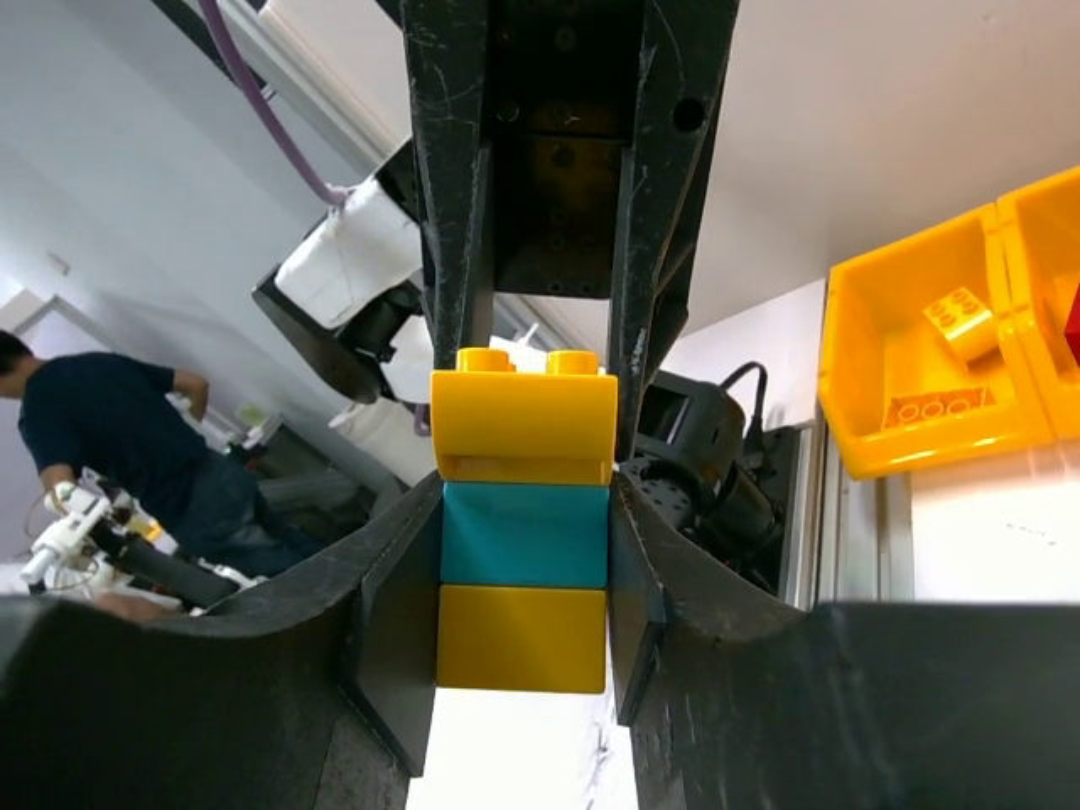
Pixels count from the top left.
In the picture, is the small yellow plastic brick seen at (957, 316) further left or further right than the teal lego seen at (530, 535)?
right
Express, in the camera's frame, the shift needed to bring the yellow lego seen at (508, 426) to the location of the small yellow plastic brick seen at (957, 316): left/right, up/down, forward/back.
291 mm right, 64 mm up and 341 mm forward
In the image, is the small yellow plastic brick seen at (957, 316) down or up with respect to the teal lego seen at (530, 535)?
up
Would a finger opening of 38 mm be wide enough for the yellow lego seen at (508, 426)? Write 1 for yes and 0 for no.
1
